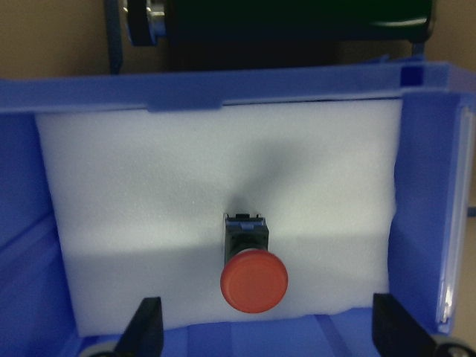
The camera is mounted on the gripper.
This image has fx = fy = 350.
1. The red button at (253,282) — how far ahead of the fingertips along the approach axis? No need to be exact. Write numbers in words.
three centimetres
